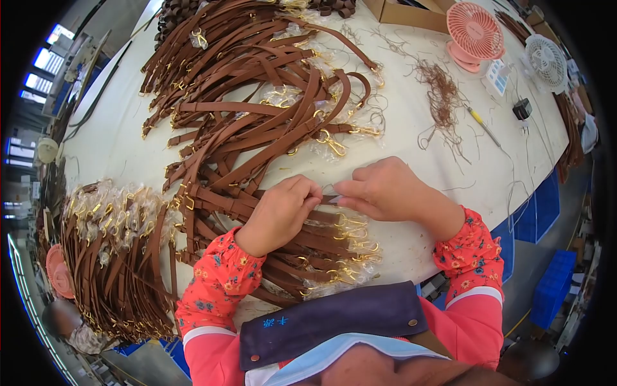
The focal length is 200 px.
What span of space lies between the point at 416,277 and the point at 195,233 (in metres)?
0.412

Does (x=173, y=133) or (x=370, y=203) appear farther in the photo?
(x=173, y=133)

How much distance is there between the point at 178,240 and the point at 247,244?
20.7 cm

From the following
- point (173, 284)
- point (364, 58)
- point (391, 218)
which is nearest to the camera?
point (391, 218)

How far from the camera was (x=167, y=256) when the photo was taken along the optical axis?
34.0 centimetres

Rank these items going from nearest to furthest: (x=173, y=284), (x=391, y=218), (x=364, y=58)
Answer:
(x=391, y=218) < (x=364, y=58) < (x=173, y=284)

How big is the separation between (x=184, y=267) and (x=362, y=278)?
35.1 cm

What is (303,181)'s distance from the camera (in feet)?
0.897

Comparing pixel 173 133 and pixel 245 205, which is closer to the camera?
pixel 245 205

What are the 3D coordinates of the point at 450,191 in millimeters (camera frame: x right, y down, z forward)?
(268, -7, 288)

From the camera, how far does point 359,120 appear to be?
1.012ft

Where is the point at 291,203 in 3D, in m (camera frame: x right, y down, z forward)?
(-0.017, 0.010, 0.251)

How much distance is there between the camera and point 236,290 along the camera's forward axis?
24.2cm

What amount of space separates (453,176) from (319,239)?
27.1cm

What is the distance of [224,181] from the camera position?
303 mm

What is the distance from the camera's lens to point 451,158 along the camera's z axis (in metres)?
0.285

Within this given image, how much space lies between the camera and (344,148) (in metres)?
0.311

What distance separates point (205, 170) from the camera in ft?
1.083

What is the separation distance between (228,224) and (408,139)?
14.04 inches

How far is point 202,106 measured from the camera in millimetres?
305

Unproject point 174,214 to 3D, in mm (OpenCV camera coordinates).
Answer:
(-267, 40, 341)

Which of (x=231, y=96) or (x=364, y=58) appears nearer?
(x=364, y=58)

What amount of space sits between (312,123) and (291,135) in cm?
3.5
